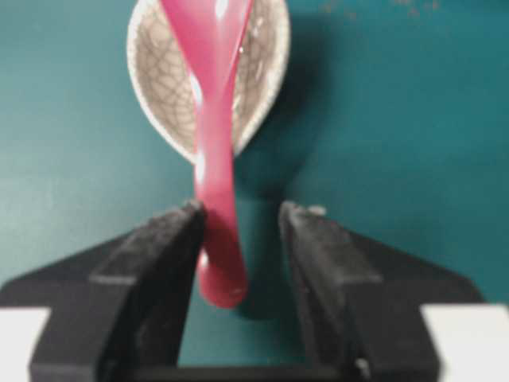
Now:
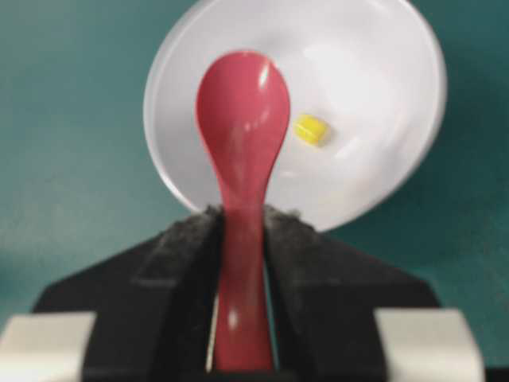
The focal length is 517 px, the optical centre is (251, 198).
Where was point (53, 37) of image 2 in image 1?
out of view
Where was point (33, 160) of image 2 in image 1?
out of view
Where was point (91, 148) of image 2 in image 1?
out of view
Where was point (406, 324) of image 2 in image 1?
on the gripper
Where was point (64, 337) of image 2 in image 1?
on the gripper
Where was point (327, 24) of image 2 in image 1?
out of view
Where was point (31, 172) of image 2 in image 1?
out of view
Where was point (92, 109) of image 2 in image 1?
out of view
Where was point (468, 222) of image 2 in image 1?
out of view
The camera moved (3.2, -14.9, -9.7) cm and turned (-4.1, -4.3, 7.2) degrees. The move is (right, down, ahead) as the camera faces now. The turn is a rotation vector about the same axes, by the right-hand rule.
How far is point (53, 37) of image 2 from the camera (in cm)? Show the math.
Match in image 1: out of view, so can't triangulate
Depth ≈ 39.5 cm
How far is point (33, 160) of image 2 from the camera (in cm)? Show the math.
Match in image 1: out of view, so can't triangulate
Depth ≈ 37.0 cm
